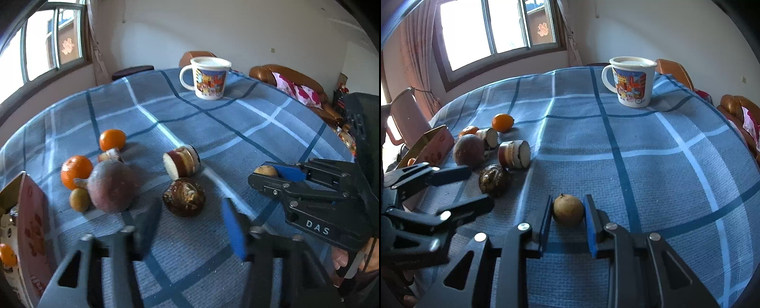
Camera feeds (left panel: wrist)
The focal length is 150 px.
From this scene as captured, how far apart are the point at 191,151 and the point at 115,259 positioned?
124 millimetres

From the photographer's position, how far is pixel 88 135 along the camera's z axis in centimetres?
22.1

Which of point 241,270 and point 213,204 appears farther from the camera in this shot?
point 213,204

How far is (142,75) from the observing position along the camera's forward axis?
316 mm

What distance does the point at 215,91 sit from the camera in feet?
1.041

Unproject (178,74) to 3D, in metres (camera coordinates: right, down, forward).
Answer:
(-0.035, -0.253, 0.355)

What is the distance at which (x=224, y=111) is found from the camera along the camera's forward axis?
294 millimetres

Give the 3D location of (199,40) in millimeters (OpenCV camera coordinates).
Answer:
(137, -1933, 1692)

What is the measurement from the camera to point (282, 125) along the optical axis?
253mm

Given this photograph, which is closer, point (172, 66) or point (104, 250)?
point (104, 250)

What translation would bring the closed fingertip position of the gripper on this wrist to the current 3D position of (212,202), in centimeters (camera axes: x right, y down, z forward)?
(2.3, 0.5, 1.6)

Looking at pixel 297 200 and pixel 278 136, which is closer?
pixel 297 200

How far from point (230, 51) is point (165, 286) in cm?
270.9

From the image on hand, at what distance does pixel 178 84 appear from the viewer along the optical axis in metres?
0.350

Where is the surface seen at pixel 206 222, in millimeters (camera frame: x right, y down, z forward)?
(15, 56, 131)

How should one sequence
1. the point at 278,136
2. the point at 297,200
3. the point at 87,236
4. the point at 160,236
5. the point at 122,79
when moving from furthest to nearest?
1. the point at 122,79
2. the point at 278,136
3. the point at 160,236
4. the point at 297,200
5. the point at 87,236

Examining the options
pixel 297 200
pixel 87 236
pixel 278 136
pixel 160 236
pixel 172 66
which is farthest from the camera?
pixel 172 66

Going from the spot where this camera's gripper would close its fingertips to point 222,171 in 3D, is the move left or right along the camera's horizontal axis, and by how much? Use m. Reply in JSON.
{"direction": "right", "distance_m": 0.038}

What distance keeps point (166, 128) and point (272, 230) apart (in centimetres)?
20.3

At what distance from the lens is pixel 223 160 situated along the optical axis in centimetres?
18.9

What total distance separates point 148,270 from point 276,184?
140mm

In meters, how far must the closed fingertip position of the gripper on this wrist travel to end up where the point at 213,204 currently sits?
0.029

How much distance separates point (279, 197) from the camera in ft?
0.376

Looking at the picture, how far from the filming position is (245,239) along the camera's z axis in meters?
0.068

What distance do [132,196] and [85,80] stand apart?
222.9 centimetres

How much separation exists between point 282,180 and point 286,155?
0.371 feet

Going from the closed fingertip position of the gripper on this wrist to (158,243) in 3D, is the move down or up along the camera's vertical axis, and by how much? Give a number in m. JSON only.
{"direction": "down", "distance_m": 0.037}
